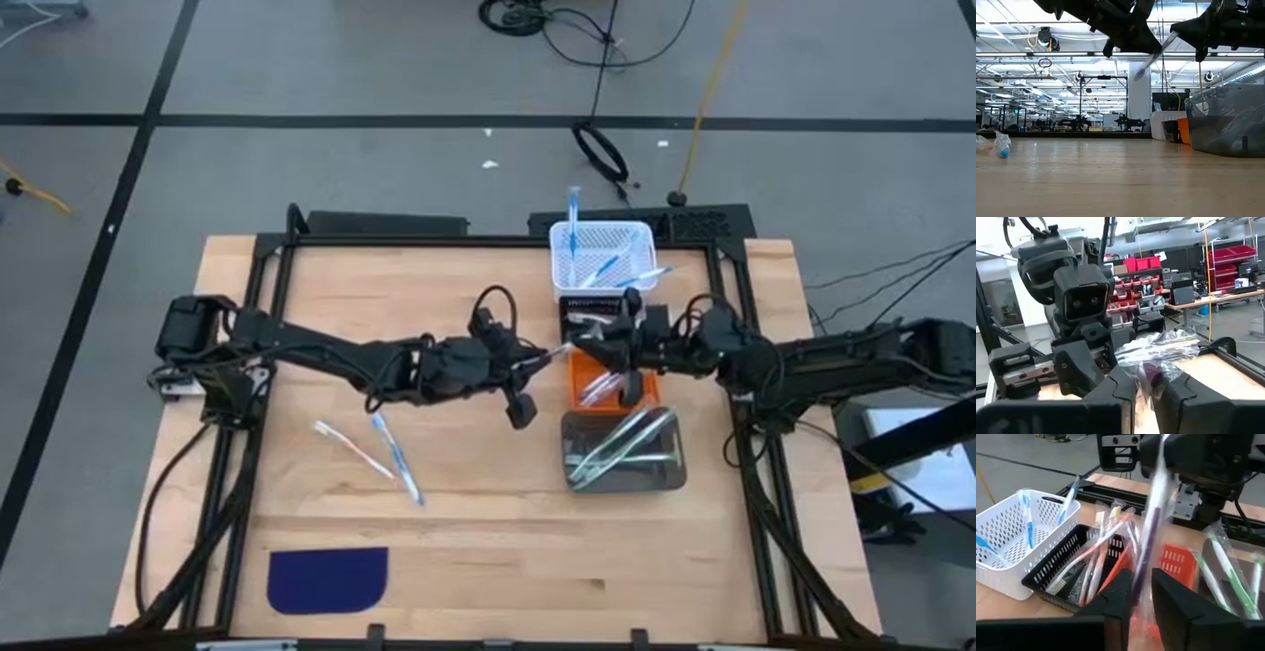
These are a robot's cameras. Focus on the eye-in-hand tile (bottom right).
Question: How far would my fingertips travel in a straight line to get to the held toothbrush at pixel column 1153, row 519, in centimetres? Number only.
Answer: 3.1

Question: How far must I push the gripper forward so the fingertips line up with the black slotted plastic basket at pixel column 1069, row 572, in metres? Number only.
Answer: 0.189

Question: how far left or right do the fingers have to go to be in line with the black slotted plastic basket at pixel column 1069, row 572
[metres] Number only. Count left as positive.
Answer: 0.093

